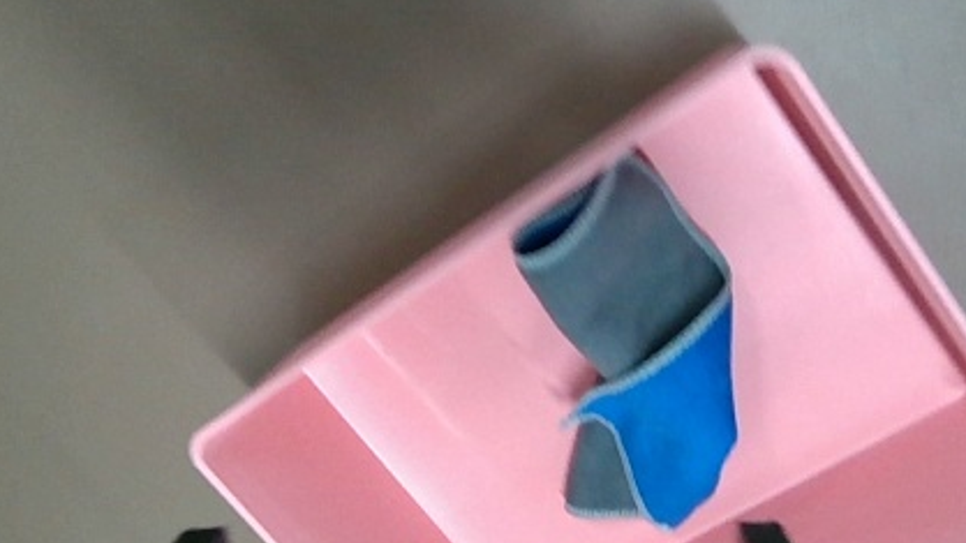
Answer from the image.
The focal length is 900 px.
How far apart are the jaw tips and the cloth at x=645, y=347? Around 27.5 centimetres to the cloth at x=645, y=347.
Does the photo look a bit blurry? Yes, it does.
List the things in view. Blue and grey cloth, pink tray, grey surface, dark gripper tips
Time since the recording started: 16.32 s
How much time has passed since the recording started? 16.32 seconds have passed since the recording started.
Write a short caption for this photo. Folded cloth in a plastic tray
